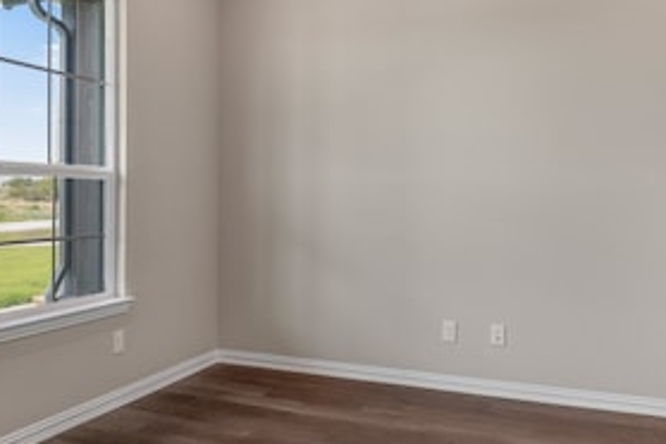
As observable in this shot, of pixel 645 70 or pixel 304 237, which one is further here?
pixel 304 237

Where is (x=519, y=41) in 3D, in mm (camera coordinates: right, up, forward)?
(1028, 1010, 3388)

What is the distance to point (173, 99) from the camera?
3668mm

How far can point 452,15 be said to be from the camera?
3518 mm

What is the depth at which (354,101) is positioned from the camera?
3762 millimetres

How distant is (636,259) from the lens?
323cm

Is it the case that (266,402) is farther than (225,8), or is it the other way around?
(225,8)

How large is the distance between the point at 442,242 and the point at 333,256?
2.29 feet

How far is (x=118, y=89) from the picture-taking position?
3288 millimetres

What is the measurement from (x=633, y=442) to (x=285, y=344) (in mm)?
2036

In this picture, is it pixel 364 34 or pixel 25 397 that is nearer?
pixel 25 397

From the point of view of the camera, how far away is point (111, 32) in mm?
3267

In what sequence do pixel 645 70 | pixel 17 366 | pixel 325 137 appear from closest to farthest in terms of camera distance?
pixel 17 366 < pixel 645 70 < pixel 325 137

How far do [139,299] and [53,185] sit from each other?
2.67 feet

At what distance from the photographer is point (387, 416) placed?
3.19 meters

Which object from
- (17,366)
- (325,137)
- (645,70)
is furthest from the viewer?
(325,137)

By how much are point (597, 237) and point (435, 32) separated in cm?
147

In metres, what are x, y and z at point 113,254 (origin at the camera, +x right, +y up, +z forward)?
(-1.22, -0.17, 3.32)

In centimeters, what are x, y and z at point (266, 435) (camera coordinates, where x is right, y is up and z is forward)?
(-32, -100, 290)

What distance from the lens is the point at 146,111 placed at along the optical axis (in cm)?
345

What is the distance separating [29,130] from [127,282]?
970 millimetres

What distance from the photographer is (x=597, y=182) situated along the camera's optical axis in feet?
10.7

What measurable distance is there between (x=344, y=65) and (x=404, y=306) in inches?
60.3
